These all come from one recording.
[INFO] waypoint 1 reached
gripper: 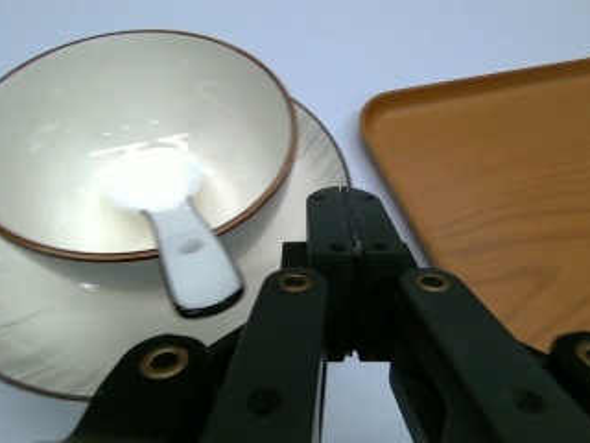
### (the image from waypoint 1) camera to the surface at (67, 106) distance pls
167 mm

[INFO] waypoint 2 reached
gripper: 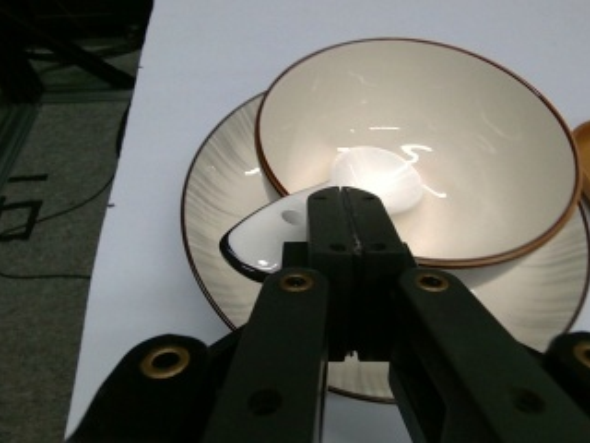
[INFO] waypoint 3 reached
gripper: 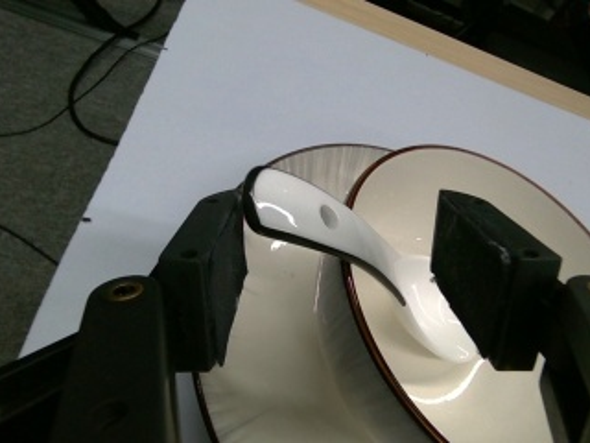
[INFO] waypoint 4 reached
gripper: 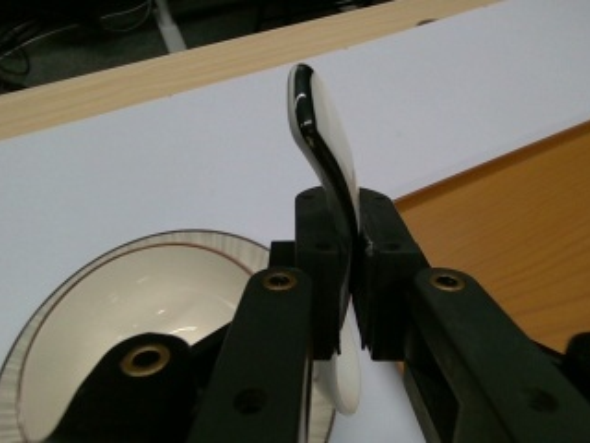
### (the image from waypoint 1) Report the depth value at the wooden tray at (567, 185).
226 mm

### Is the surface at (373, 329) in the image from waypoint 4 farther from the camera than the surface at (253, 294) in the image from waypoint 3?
nope

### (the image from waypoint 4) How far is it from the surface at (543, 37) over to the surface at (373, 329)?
509 mm

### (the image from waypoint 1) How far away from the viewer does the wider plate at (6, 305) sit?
152 mm

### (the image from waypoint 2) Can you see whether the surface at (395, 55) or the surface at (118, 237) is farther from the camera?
the surface at (118, 237)

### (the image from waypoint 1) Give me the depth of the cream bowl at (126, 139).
183 mm

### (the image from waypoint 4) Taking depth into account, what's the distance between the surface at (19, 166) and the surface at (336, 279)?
353 mm

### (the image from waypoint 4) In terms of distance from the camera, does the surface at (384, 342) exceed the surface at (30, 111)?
nope

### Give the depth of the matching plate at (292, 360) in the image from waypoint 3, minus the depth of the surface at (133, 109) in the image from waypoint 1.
-39 mm

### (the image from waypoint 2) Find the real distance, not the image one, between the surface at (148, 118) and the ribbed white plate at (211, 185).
96 mm

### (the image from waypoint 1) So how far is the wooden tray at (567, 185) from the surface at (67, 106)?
261 mm

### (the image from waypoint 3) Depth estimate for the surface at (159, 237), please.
170 mm

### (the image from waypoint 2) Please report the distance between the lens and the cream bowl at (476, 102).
165 mm

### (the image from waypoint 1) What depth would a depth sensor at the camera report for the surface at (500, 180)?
224 mm

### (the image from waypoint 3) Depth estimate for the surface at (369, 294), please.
152 mm

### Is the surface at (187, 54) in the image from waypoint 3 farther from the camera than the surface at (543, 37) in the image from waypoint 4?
nope

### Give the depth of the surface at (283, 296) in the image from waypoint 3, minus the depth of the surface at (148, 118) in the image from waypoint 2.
-99 mm

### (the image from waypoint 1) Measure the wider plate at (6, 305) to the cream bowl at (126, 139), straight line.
81 mm

